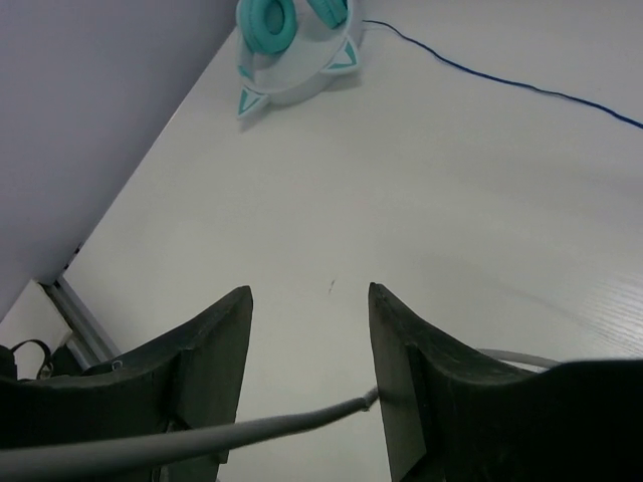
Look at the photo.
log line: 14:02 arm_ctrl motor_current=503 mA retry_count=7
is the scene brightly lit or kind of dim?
kind of dim
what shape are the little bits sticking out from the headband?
triangular, like cat ears
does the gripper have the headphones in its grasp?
no, they're out of its reach
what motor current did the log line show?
503 mA
Project the fingertip-to-dark blue lead located at (501, 80) vector onto the approach axis: how long is it?
25.5 cm or so.
